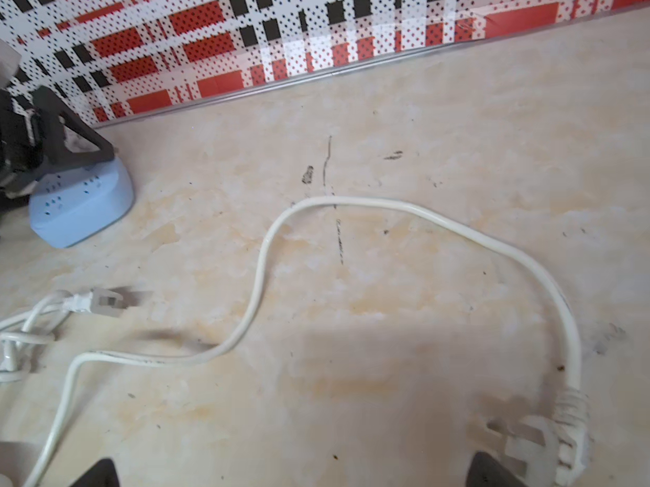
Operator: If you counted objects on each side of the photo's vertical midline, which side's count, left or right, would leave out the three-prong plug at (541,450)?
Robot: left
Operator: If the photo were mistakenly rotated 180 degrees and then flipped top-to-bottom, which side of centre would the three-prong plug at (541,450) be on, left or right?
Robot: left
